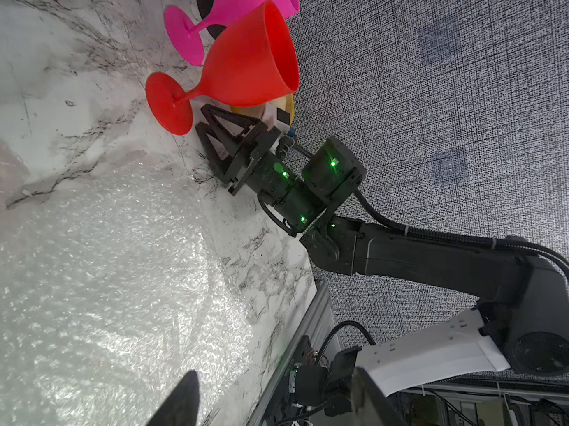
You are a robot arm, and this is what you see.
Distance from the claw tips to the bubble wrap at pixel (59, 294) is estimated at twenty-one centimetres.
